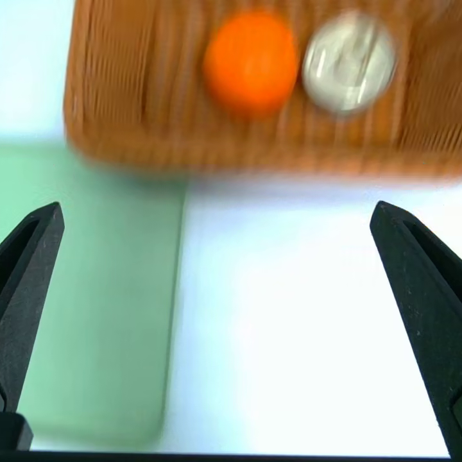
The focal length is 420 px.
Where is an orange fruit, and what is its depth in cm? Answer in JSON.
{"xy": [251, 53], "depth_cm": 29.4}
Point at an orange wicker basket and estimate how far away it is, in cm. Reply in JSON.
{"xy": [146, 122], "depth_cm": 37.2}
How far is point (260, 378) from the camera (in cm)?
35.5
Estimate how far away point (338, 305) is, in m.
0.355
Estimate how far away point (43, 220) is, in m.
0.118
